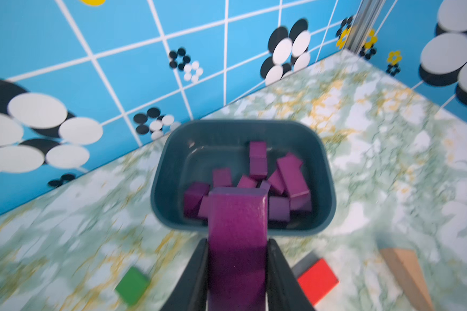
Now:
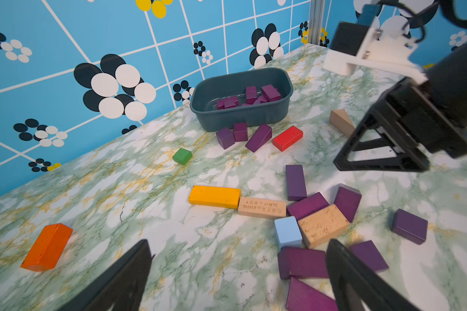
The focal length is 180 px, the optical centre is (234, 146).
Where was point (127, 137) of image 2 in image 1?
[54, 201]
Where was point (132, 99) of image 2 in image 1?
[58, 142]
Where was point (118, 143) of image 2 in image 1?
[38, 212]
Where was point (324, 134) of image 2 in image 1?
[371, 284]
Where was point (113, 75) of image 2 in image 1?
[5, 112]
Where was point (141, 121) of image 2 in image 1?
[82, 167]
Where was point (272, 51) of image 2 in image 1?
[295, 59]
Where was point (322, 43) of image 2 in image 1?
[364, 53]
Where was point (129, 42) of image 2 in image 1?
[26, 54]
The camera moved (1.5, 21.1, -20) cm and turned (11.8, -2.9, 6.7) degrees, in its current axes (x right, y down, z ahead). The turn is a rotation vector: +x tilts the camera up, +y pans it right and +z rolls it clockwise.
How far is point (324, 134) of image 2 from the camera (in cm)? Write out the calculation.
Same point in image 1: (371, 284)
Lens distortion: small, but non-square pixels can throw off triangulation
Estimated depth ≈ 38.7 cm
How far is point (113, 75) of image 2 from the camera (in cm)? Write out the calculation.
Same point in image 1: (5, 112)
Lens distortion: small
Corrected for the turn = (5, 112) rotated by (-11.8, 2.9, -6.7) degrees = (28, 175)
Shift in y = 175 − 75 = 100 px
Pixels from centre = 175 − 146 = 29 px
Depth = (focal length × move down − pixels from centre × move ahead) / shift = (180 × 21.1 − 29 × (-20)) / 100 = (3798 − (-580)) / 100 = 4378 / 100 = 43.8 cm
